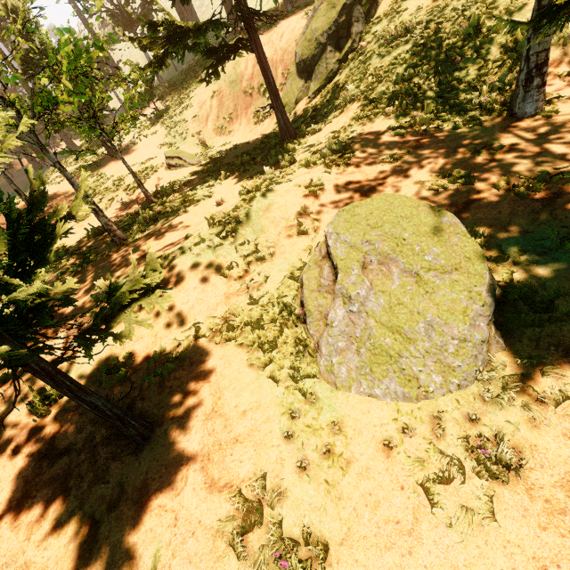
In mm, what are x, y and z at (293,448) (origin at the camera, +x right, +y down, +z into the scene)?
(100, 1940, 3383)

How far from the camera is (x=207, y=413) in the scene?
4145mm

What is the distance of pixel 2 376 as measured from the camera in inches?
238

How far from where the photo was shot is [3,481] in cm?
448

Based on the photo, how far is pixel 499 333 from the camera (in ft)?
11.6

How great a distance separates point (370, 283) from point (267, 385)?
81.2 inches

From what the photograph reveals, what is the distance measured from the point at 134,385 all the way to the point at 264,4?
4499cm

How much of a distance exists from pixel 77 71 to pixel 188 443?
11.6 metres

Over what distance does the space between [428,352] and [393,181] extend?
498 centimetres

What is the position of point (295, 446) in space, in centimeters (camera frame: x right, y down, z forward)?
(12, 192, 339)

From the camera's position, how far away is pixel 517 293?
397 centimetres

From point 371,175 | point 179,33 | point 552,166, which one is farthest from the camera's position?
point 179,33

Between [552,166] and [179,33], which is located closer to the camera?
[552,166]

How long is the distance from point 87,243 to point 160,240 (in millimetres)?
4764

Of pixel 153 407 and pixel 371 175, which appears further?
pixel 371 175

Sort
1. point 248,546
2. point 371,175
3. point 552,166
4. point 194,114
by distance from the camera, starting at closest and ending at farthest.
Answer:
point 248,546 < point 552,166 < point 371,175 < point 194,114

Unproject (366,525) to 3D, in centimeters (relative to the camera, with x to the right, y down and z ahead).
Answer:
(76, 225, 267)

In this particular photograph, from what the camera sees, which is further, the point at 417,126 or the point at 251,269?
the point at 417,126

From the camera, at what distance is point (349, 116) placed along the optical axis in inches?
422

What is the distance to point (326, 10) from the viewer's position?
13.0m

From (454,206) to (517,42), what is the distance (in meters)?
7.72

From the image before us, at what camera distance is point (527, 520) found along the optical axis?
7.79ft

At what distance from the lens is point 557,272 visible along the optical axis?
3990 mm
